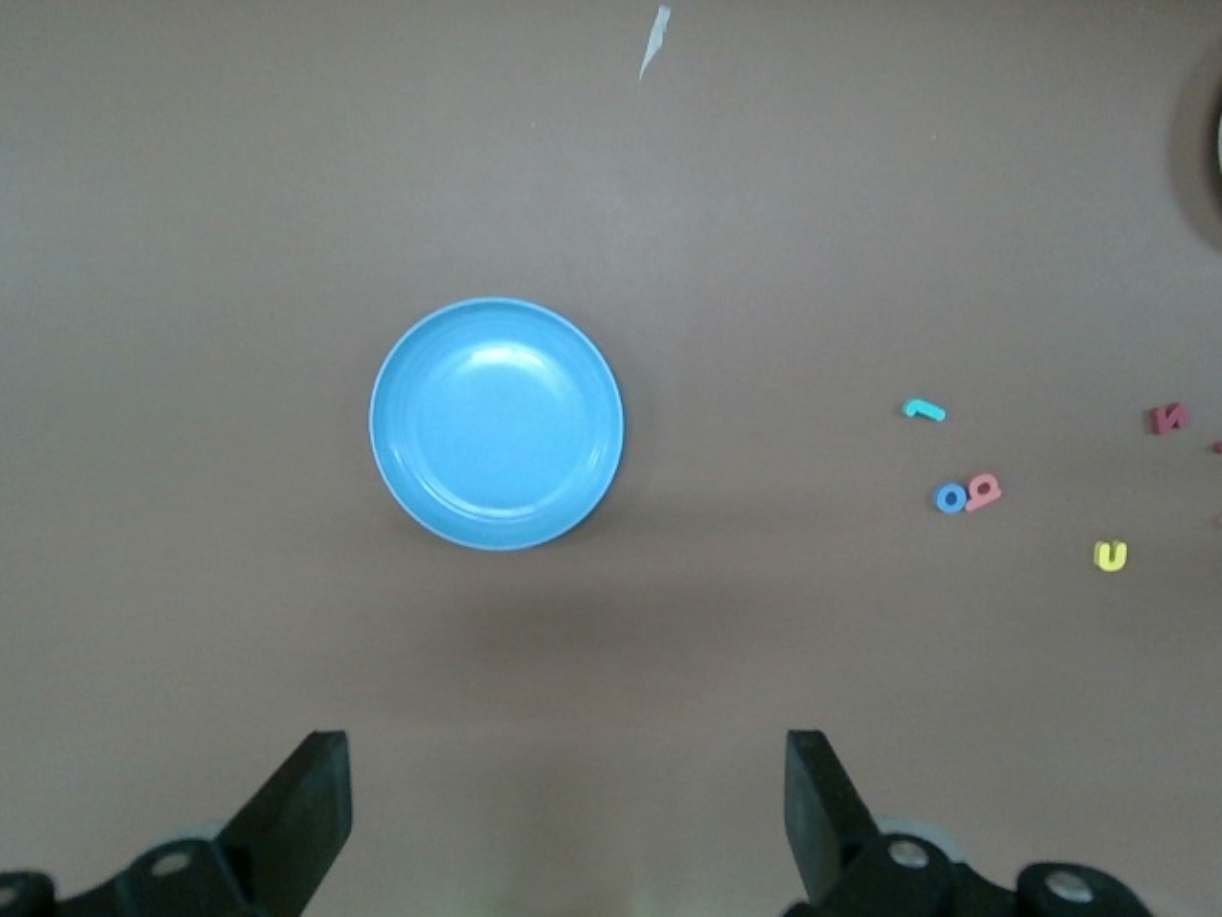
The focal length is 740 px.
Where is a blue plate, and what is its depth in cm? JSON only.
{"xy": [493, 409], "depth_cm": 59.2}
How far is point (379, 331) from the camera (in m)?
0.588
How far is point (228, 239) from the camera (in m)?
0.575
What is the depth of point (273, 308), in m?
0.584
